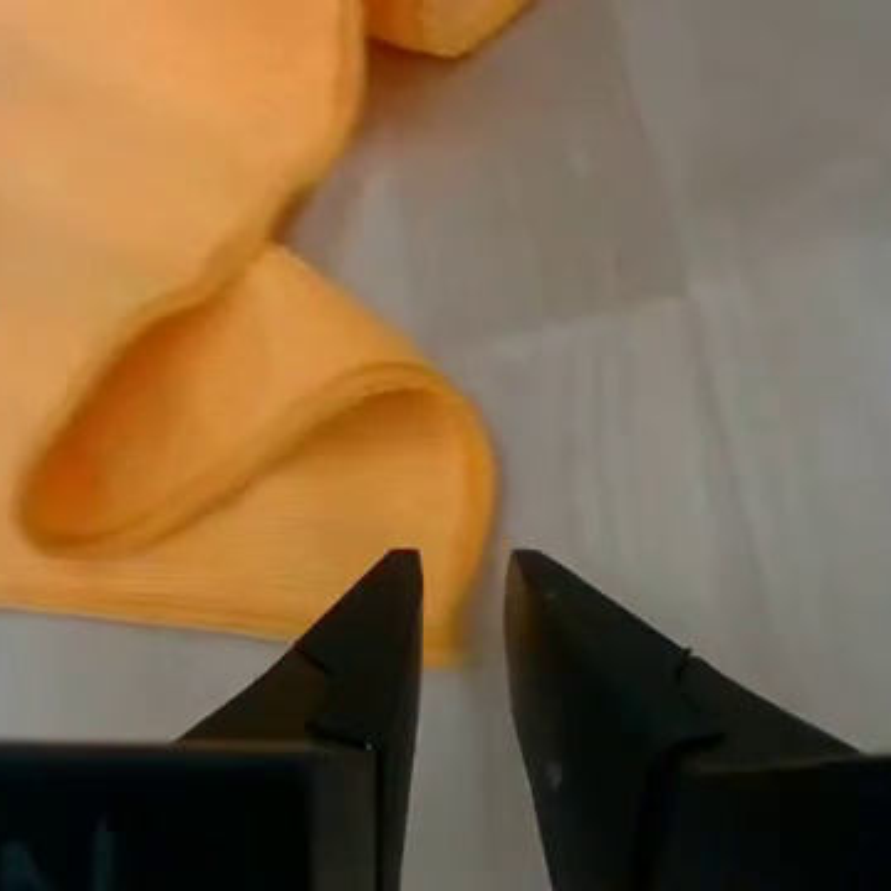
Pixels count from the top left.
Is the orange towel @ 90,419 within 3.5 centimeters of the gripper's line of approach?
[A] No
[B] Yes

[A]

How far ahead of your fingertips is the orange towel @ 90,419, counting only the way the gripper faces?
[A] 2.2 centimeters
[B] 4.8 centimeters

[B]

